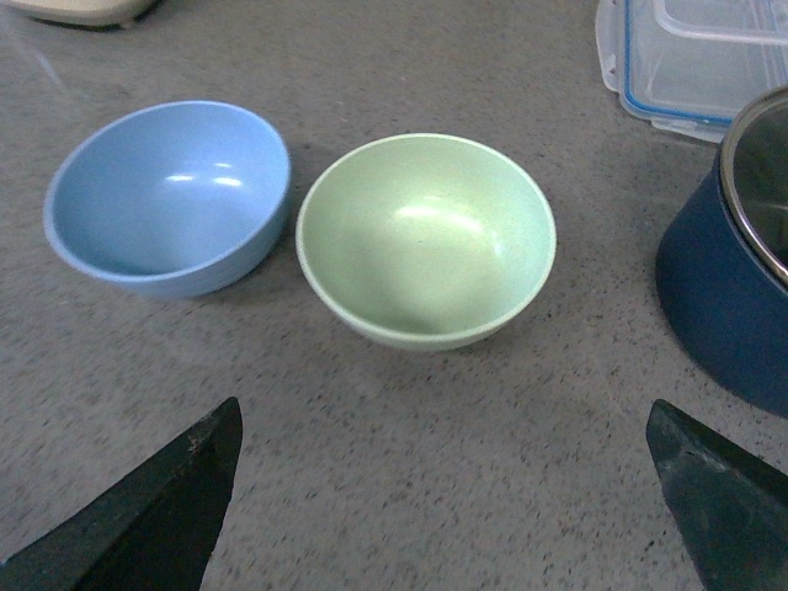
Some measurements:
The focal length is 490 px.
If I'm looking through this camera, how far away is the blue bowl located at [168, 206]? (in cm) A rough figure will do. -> 32 centimeters
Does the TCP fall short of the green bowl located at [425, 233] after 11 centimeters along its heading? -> Yes
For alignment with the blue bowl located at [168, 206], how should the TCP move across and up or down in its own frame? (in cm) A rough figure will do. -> 16 centimeters left, 4 centimeters down
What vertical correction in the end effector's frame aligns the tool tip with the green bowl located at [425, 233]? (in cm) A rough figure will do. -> 5 centimeters down
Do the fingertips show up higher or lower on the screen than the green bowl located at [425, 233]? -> Lower
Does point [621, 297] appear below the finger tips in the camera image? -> No
